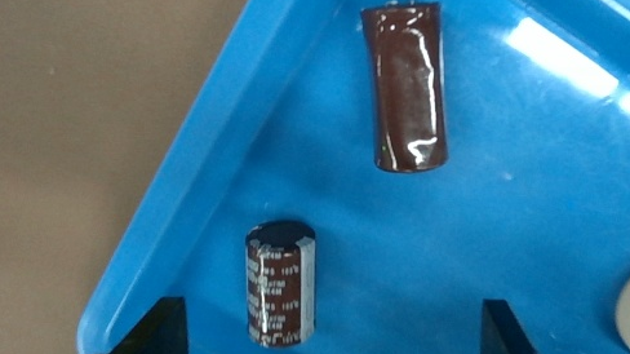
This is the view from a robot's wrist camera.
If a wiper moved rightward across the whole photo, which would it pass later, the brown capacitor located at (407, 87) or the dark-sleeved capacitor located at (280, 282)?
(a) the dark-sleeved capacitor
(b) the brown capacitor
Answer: b
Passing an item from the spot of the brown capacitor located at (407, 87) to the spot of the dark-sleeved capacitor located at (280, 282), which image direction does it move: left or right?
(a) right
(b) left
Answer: b
